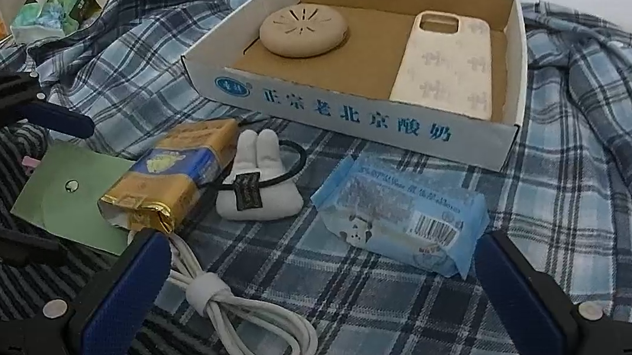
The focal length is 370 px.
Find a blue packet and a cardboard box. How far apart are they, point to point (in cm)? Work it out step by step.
Blue packet: at (391, 213), depth ≈ 16.4 cm
Cardboard box: at (313, 93), depth ≈ 22.2 cm
Difference in the image plane ≈ 7.1 cm
Depth difference = 22.2 - 16.4 = 5.8 cm
Distance = √(difference in the image plane² + depth difference²) = √(7.1² + 5.8²) = 9.2 cm
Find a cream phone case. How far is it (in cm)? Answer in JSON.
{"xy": [447, 58], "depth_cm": 27.3}
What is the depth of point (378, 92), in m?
0.270
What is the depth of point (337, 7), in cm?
37.5
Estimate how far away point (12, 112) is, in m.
0.185
